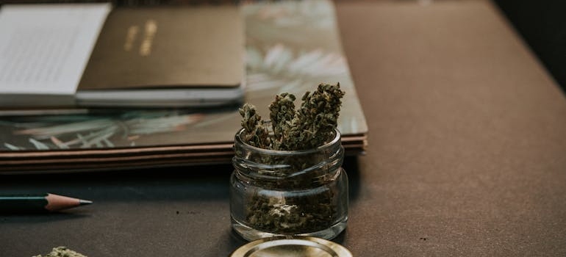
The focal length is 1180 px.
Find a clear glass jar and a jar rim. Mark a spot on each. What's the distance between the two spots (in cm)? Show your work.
Clear glass jar: at (289, 191), depth ≈ 43.3 cm
Jar rim: at (289, 151), depth ≈ 42.9 cm
Offset across the image ≈ 1.5 cm
Depth offset = 43.3 − 42.9 = 0.4 cm
Distance = √(offset across the image² + depth offset²) = √(1.5² + 0.4²) = 1.6 cm
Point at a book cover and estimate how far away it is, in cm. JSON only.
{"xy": [167, 58], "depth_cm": 59.0}
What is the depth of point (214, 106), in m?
0.551
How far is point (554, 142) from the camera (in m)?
0.547
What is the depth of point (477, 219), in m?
0.465
